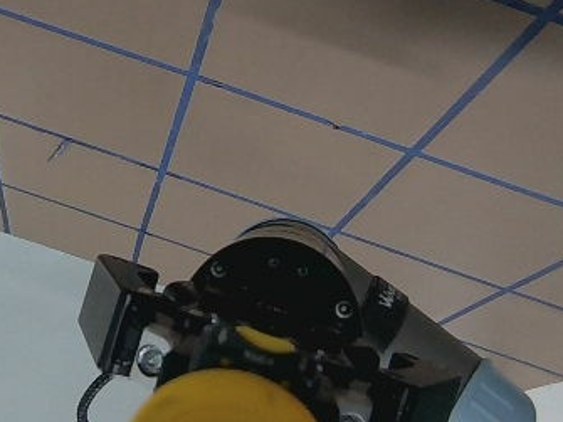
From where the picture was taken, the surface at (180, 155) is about 94.6 cm away.
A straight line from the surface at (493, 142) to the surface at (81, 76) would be 43.2 cm long.
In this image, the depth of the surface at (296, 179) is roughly 93.2 cm.
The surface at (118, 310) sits 23.4 cm from the camera.
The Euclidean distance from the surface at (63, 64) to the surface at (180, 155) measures 19.4 cm.
